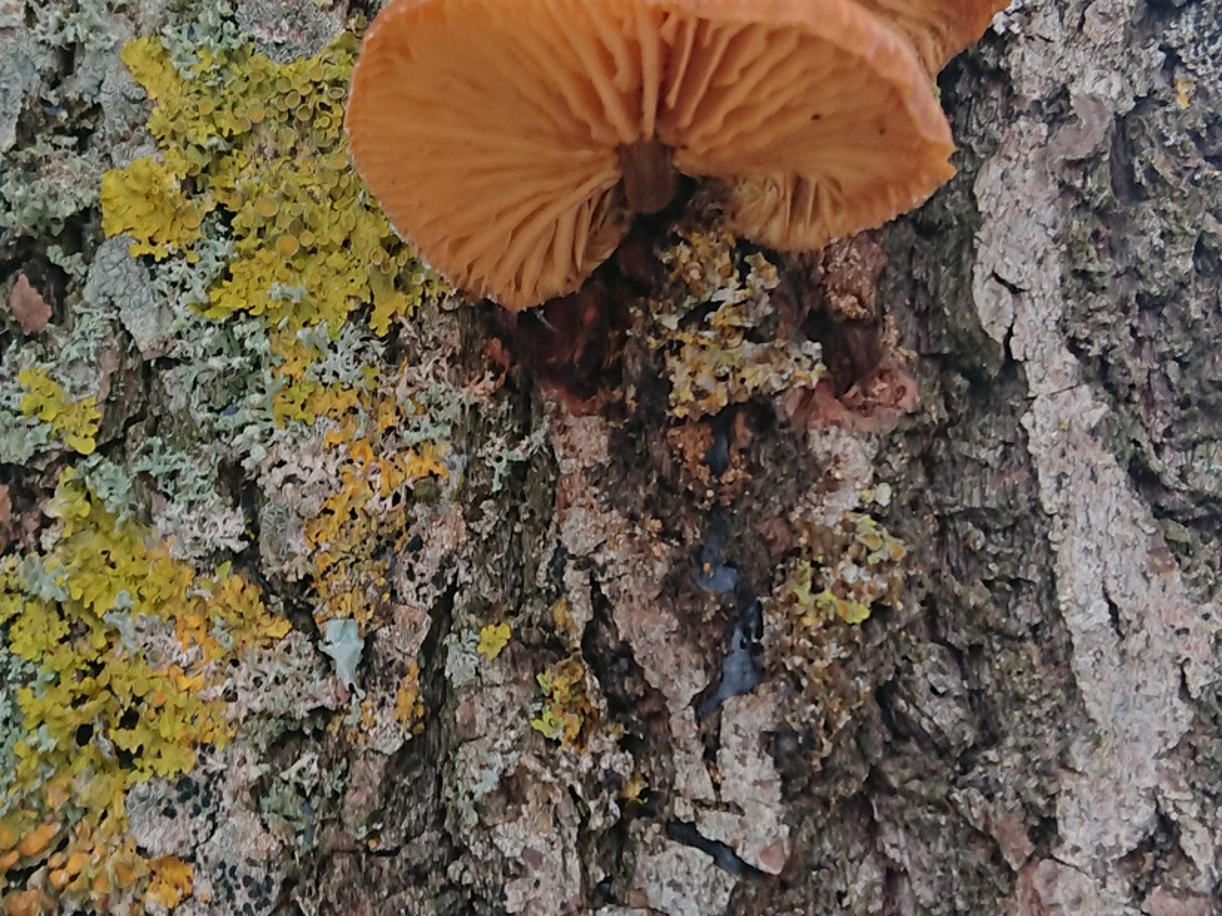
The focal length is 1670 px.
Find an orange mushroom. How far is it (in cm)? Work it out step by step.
Location: (630, 115)
Edge pixels: (351, 132), (934, 103)
Size in pixels = √((934 − 351)² + (132 − 103)²) = 584 px
True size ≈ 5.3 cm
Distance from the camera = focal length × true size / size in pixels = 1670 × 5.3 / 584 = 15.2 cm
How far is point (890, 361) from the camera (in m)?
0.16
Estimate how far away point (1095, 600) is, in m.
0.16
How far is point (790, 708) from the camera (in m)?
0.16
